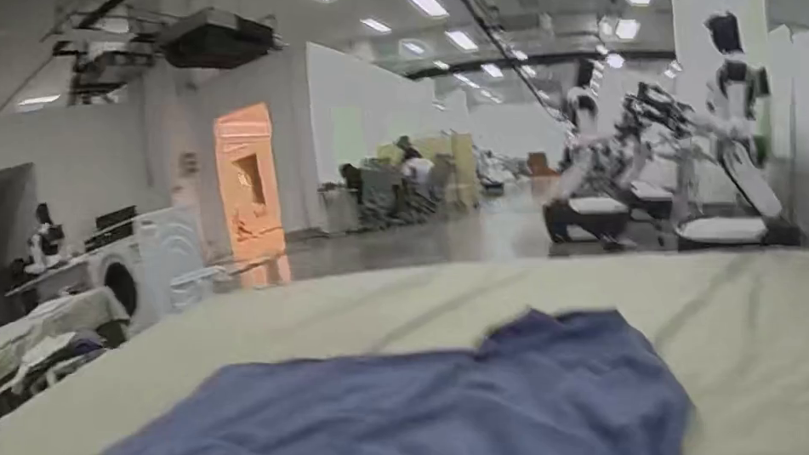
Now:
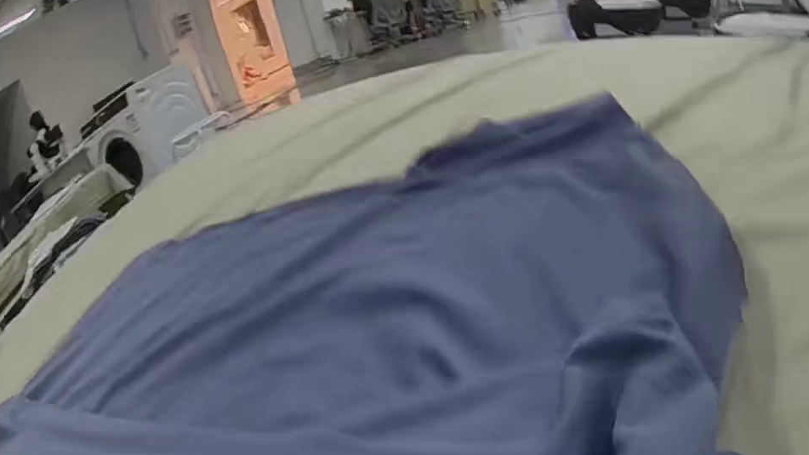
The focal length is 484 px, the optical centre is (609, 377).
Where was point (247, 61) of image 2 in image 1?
[241, 215]
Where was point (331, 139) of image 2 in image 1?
[342, 337]
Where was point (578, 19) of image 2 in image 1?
[552, 221]
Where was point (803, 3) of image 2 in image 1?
[756, 205]
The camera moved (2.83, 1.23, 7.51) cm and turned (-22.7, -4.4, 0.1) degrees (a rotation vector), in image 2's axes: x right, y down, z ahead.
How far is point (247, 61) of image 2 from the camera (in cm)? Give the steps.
In image 1: (241, 215)
Lens distortion: too large to triangulate
Depth by eye ≈ 521.8 cm
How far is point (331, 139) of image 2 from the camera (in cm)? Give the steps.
In image 1: (342, 337)
Lens distortion: too large to triangulate
Depth by eye ≈ 56.2 cm
